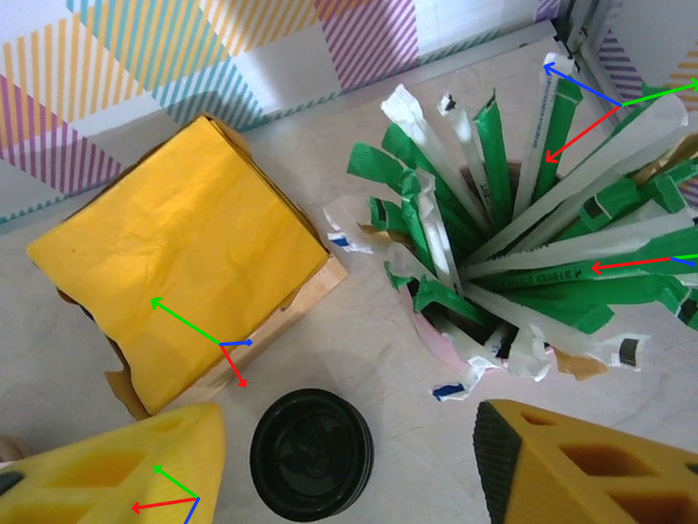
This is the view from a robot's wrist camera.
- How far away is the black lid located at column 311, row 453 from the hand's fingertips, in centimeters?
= 26.2
